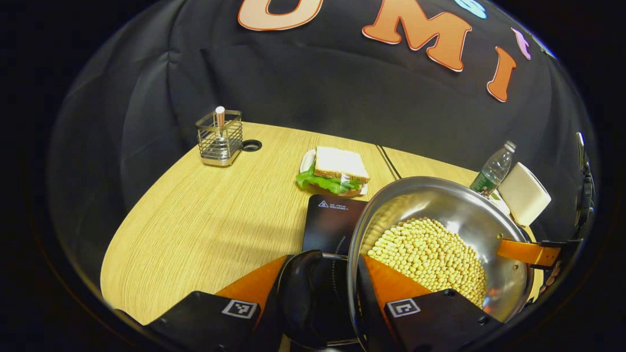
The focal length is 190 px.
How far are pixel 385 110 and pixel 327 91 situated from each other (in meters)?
0.195

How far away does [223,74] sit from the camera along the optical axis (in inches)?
18.55

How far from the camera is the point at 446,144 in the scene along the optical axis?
0.550 metres

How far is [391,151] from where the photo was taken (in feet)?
1.913

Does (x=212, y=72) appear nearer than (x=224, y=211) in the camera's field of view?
No

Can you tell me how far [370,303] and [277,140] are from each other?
501mm

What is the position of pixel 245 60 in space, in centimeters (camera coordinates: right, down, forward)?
(-21.3, -40.6, 43.4)

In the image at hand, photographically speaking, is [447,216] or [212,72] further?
[212,72]

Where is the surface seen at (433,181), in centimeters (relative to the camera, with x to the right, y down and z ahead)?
(16.3, 0.9, 21.1)

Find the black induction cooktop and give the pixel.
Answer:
(331, 224)

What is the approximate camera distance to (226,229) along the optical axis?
248 mm

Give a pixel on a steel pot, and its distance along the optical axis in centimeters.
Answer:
[439, 206], 22.0 centimeters

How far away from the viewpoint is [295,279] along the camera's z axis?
0.106 meters

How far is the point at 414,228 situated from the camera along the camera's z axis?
211mm

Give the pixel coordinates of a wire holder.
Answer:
(217, 137)

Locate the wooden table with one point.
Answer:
[204, 230]

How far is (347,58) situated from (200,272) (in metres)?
0.616

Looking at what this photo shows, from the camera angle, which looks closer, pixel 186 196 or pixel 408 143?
pixel 186 196

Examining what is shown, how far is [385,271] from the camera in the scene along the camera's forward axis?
109mm

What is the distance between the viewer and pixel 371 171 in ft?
1.491

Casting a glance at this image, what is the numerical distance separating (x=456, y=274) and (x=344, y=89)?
557 millimetres

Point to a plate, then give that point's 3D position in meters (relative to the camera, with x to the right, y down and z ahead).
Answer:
[306,162], at (-0.014, -0.034, 0.412)
